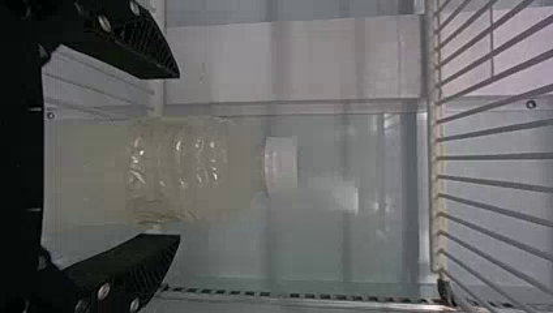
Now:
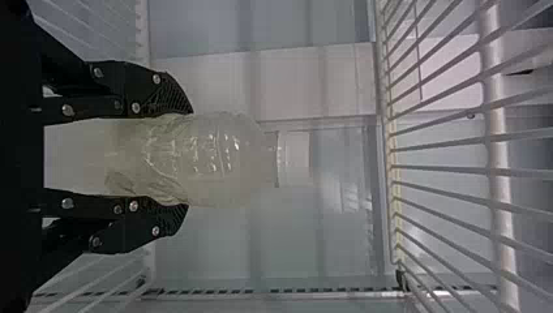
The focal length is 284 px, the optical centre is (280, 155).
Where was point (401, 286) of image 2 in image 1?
[444, 298]
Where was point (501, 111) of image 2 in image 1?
out of view
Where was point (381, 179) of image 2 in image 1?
[422, 173]
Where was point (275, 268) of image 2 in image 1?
[294, 269]
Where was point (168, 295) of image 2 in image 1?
[173, 292]
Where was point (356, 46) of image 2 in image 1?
[401, 18]
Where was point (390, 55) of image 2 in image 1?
[442, 29]
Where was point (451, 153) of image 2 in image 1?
[506, 147]
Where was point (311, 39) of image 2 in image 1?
[347, 10]
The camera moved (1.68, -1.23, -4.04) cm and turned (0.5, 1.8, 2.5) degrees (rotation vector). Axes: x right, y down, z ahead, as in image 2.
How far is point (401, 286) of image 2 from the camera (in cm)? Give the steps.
In image 1: (444, 298)
Lens distortion: small
With the camera's turn undone = (444, 298) rotated by (-0.5, -1.8, -2.5) degrees = (439, 292)
Parallax in x = 439 - 401 = 38 px
Pixels from centre = 439 - 280 = 159 px
Depth = (focal length × move right - pixels from centre × move ahead) / parallax = (284 × 1.68 - 159 × (-4.04)) / 38 = (477.12 - (-642.36)) / 38 = 1119.48 / 38 = 29.5 cm
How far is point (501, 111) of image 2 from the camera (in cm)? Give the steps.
In image 1: out of view, so can't triangulate
Estimated depth ≈ 14.4 cm
